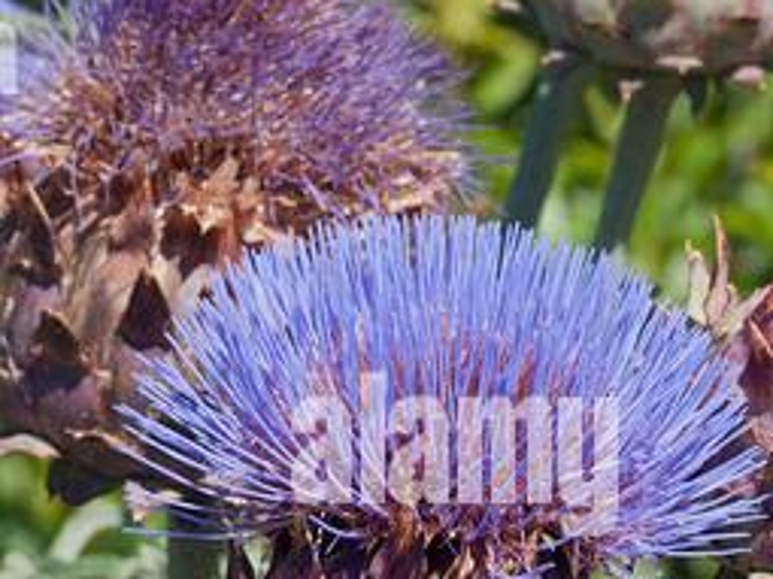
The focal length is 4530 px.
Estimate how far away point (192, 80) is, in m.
0.618
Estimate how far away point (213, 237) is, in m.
0.607
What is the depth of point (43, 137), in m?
0.623
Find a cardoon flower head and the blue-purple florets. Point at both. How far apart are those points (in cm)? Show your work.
Cardoon flower head: at (438, 522), depth ≈ 55.3 cm
Blue-purple florets: at (450, 359), depth ≈ 55.3 cm
Difference across the image ≈ 2.0 cm
Depth difference = 55.3 - 55.3 = 0.0 cm
Straight-line distance = sqrt(difference across the image^2 + depth difference^2) = sqrt(2.0^2 + 0.0^2) = 2.0 cm
